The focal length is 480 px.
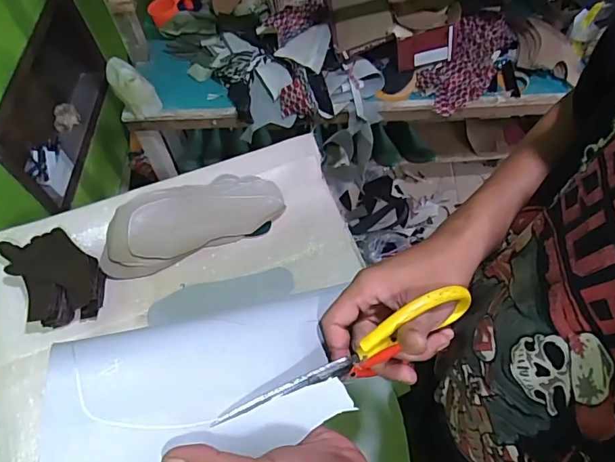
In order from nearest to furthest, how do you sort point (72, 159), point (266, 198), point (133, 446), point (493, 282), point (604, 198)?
point (604, 198)
point (133, 446)
point (493, 282)
point (266, 198)
point (72, 159)

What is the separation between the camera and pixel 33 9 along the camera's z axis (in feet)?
4.277

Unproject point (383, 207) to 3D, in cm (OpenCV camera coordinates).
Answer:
(26.2, -8.0, 162.9)

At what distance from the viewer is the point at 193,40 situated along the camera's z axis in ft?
3.912

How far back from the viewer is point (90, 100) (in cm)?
170.2

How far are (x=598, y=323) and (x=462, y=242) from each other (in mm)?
134

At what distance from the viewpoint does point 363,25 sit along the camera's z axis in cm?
113.6

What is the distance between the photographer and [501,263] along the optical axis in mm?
365

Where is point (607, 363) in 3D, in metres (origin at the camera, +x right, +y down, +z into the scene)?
(0.169, 0.075, 0.261)

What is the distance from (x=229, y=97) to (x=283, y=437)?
3.068 ft

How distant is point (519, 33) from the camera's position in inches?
43.70

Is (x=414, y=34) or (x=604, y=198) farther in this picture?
(x=414, y=34)

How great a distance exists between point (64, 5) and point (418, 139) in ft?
3.707

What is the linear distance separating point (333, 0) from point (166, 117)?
49.1 cm

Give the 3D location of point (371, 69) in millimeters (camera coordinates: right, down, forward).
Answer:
(159, -401, 1176)

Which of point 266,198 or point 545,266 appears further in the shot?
point 266,198

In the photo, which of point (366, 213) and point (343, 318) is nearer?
point (343, 318)

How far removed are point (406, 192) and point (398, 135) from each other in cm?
30.5

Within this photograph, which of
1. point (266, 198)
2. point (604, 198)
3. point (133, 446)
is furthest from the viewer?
point (266, 198)

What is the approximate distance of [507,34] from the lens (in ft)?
3.624

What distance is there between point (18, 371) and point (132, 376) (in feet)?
1.733

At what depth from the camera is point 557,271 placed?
0.295 m

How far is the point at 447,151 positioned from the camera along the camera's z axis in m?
1.461
